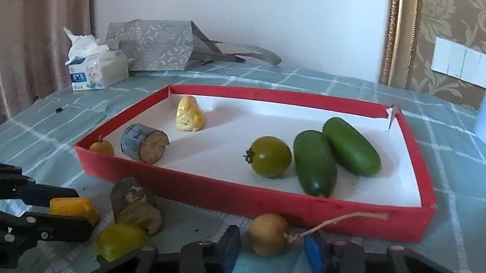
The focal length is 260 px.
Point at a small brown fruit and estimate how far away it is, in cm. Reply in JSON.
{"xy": [268, 233], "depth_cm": 14.0}
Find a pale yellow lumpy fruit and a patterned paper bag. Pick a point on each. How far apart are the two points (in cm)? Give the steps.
Pale yellow lumpy fruit: at (189, 118), depth ≈ 28.1 cm
Patterned paper bag: at (153, 46), depth ≈ 52.4 cm
Offset in the image plane ≈ 29.7 cm
Depth offset = 52.4 − 28.1 = 24.3 cm
Straight-line distance = √(offset in the image plane² + depth offset²) = √(29.7² + 24.3²) = 38.4 cm
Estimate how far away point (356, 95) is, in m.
0.45
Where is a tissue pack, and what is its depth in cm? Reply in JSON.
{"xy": [95, 68], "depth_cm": 44.0}
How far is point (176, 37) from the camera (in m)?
0.51
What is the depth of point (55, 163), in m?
0.23
